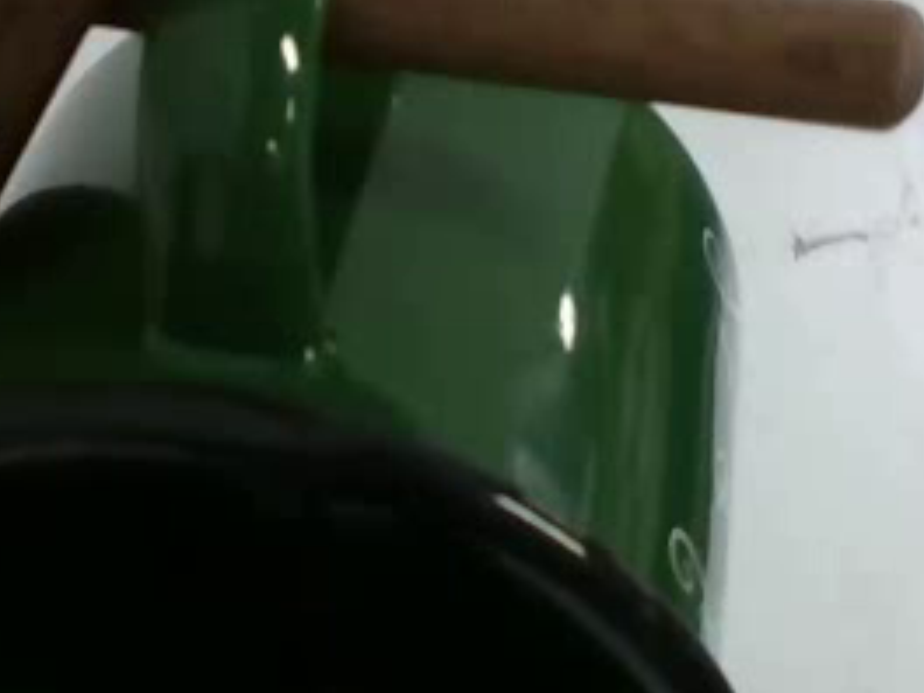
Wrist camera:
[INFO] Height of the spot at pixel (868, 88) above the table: 0.17 m
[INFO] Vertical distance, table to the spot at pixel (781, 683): 0.00 m
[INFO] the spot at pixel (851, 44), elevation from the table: 0.17 m
